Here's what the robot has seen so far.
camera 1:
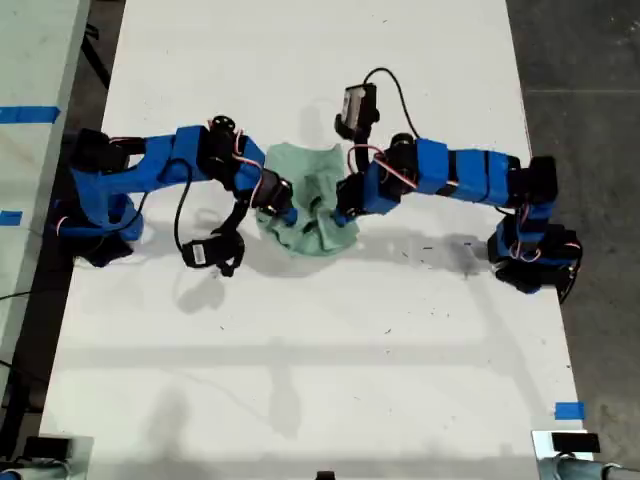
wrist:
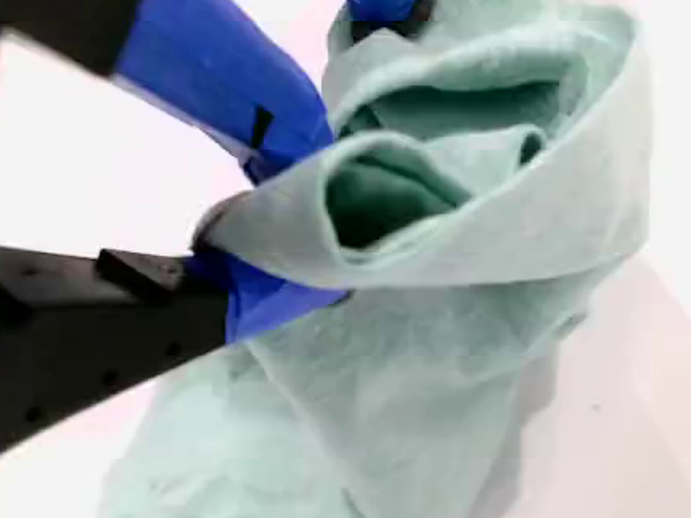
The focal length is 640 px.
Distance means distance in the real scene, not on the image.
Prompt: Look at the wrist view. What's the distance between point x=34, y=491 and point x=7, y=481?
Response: It's about 0.7 in.

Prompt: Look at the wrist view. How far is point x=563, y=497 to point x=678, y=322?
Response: Estimated: 2.6 in.

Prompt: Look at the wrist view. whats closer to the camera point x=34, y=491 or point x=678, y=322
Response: That would be point x=678, y=322.

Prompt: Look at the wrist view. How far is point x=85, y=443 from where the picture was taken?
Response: Somewhere near 10.3 in.

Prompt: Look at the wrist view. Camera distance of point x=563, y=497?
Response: Close to 7.2 in.

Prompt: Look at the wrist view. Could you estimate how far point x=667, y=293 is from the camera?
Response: The depth is 7.9 in.

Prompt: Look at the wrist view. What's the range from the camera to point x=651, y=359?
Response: Around 7.6 in.

